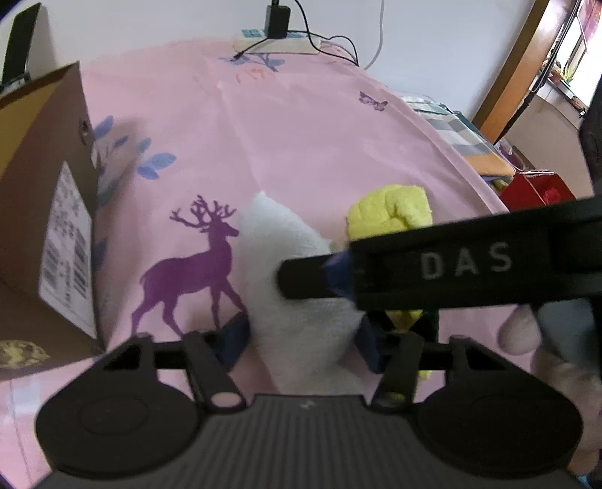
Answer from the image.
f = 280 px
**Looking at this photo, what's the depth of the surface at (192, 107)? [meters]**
0.274 meters

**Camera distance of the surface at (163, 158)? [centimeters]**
22.0 centimeters

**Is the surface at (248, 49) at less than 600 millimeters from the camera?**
yes

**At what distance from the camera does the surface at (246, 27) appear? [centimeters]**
44.6 centimeters

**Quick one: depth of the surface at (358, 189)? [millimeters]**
243 millimeters

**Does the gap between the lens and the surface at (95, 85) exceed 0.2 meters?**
yes

